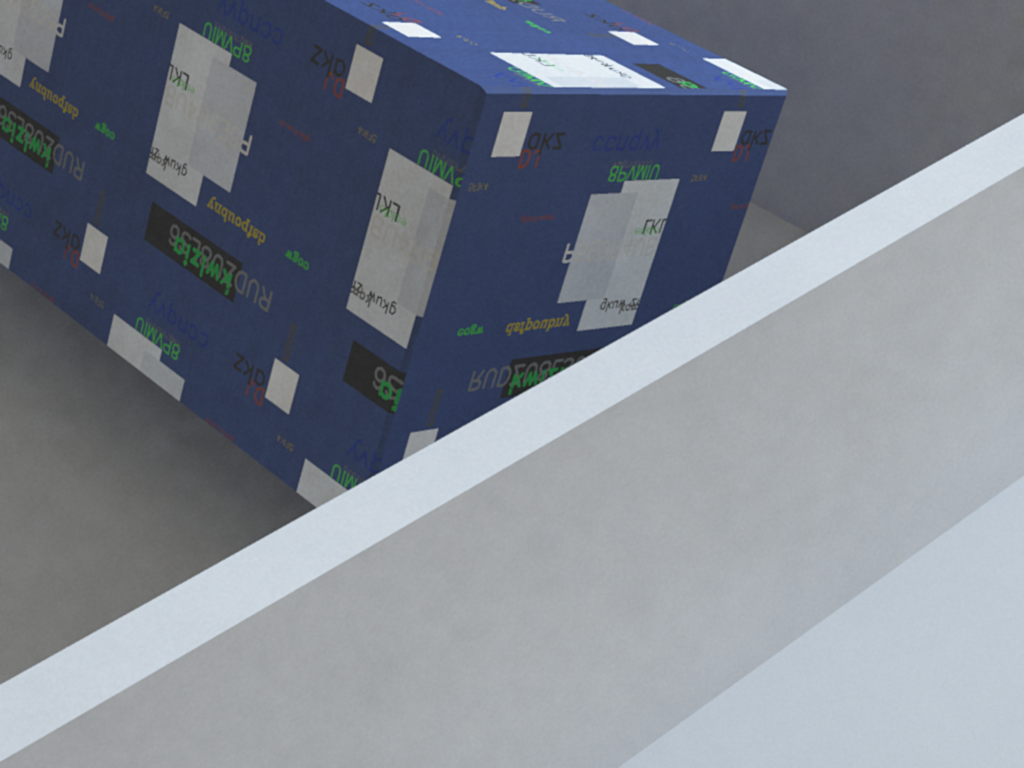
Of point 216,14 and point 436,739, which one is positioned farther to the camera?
point 216,14

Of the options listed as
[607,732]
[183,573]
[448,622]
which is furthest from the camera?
[183,573]

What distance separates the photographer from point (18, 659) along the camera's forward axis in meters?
0.336

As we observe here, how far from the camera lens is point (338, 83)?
1.032 ft

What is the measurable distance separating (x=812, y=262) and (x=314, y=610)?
97 millimetres

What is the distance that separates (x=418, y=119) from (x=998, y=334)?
10.9cm

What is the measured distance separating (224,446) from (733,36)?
0.140m

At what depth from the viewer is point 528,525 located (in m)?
0.275

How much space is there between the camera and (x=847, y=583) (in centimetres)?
35.1

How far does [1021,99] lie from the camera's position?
38.5 cm

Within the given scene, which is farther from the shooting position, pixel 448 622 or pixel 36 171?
pixel 36 171

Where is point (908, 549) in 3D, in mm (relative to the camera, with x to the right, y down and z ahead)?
(69, 29, 362)

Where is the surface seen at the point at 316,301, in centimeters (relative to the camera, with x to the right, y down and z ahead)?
(-3.0, -1.3, 32.3)

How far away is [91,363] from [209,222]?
7.3 cm

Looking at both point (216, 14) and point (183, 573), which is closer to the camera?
point (216, 14)

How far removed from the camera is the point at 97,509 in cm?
36.6

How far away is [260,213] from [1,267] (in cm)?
11.6

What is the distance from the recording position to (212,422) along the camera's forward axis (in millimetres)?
343

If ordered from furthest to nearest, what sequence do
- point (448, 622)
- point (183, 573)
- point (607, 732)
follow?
point (183, 573)
point (607, 732)
point (448, 622)

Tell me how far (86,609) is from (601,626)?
0.314ft

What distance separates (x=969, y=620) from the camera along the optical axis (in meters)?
0.352

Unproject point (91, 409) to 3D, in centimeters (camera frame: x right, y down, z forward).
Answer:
(-7.9, 0.5, 38.9)

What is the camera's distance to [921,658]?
0.345m
